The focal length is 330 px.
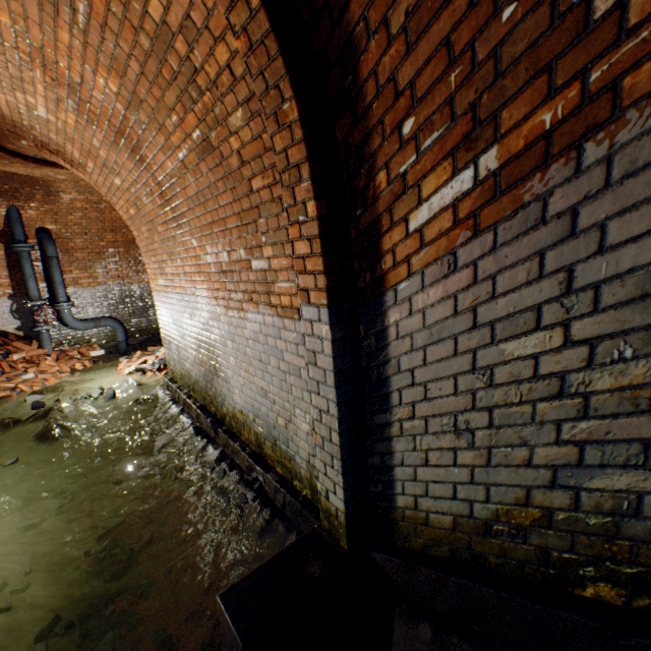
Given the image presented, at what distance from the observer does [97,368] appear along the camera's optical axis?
305 inches

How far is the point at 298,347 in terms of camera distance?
2430 mm

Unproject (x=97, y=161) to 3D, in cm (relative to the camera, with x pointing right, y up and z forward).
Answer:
(-302, 217, 430)

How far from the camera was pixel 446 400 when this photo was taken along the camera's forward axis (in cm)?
153

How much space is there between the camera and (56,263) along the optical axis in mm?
7969

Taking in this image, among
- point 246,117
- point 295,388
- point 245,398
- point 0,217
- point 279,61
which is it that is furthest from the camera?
point 0,217

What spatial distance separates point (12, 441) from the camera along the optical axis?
4922mm

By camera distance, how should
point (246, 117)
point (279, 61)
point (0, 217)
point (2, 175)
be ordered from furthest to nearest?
1. point (0, 217)
2. point (2, 175)
3. point (246, 117)
4. point (279, 61)

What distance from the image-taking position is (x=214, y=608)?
2379 millimetres

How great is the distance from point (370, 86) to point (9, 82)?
13.8 ft

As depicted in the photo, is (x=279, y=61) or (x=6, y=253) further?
(x=6, y=253)

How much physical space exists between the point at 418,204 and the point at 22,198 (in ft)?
31.2

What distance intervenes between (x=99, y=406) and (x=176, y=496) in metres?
3.30

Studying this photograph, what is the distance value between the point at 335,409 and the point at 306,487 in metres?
1.30

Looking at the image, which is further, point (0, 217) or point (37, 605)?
point (0, 217)

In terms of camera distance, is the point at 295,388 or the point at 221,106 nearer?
the point at 221,106

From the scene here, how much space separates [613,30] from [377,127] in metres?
0.80

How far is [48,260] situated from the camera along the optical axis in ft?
26.0

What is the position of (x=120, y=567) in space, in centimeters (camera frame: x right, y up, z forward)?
(-183, -216, 291)

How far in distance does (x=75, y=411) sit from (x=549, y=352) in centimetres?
676

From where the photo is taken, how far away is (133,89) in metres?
2.55

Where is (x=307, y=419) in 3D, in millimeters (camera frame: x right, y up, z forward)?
(-139, -735, 2541)

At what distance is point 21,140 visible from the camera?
4.79 m
